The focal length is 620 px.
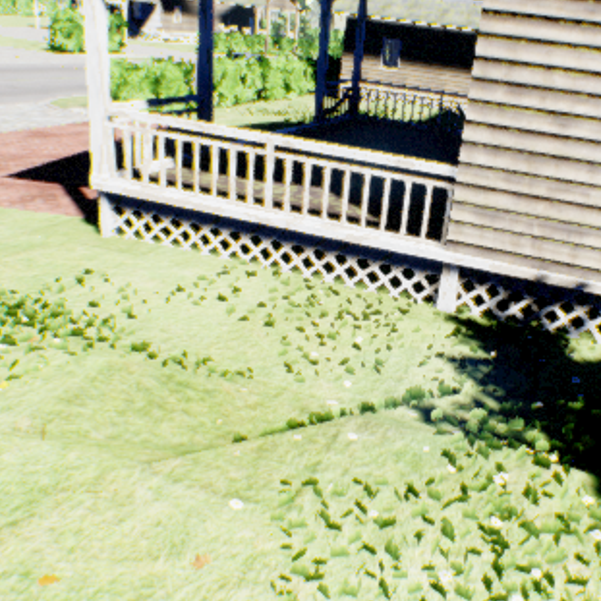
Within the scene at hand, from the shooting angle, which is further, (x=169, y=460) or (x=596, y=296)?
(x=596, y=296)

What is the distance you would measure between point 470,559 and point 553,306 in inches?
177

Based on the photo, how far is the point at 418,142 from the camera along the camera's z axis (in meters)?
14.7

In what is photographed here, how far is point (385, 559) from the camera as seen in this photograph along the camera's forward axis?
10.8 ft

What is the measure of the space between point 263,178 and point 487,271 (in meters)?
4.39

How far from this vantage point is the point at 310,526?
3.55 m

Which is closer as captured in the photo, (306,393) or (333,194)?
(306,393)

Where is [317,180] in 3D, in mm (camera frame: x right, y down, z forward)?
(345, -2021, 10284)

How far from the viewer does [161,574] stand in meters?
3.30

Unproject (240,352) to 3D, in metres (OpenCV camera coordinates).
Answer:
(-0.55, 0.50, 6.44)

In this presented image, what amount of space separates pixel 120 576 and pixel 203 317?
13.1ft

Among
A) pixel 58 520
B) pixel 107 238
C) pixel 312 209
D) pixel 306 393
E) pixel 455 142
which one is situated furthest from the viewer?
pixel 455 142

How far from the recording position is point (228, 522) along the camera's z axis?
3606 mm

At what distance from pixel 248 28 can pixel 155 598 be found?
3157 inches

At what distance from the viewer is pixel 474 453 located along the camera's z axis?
393 cm

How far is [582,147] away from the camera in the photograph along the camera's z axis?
20.2 feet

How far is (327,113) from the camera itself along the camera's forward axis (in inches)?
616

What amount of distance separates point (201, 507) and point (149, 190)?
19.2 ft

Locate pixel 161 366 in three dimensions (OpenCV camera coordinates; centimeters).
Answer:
(-111, 53, 550)

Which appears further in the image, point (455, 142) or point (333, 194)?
point (455, 142)

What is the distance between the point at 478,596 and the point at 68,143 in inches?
645

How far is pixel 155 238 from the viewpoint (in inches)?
368

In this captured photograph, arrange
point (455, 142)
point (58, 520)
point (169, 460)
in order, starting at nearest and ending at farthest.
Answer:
point (58, 520) < point (169, 460) < point (455, 142)
